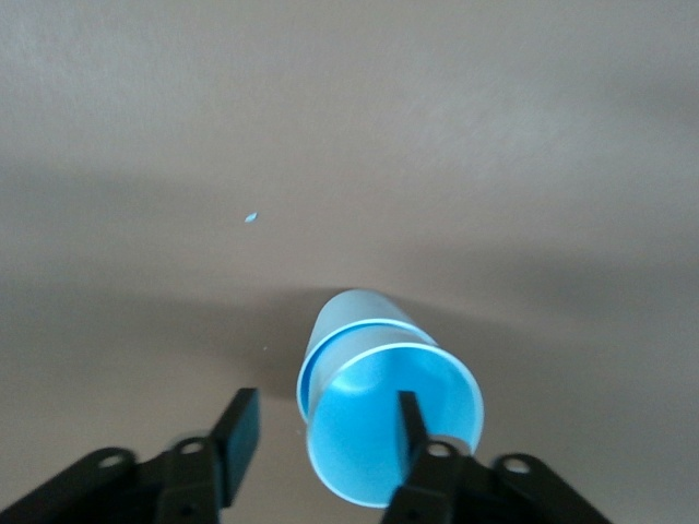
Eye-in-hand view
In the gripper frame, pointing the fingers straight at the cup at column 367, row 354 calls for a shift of 1.6 cm right and 2.7 cm up.
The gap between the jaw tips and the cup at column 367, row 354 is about 3.2 cm.
